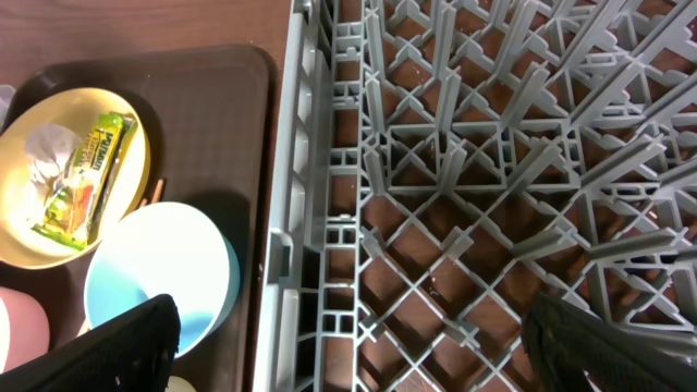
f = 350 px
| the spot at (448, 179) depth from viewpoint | 247mm. |
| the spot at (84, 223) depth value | 325mm. |
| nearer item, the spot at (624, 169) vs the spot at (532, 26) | The spot at (624, 169). |
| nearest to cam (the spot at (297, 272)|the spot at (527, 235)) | The spot at (297, 272). |
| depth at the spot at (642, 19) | 292mm. |
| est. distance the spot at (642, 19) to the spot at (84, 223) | 520mm. |
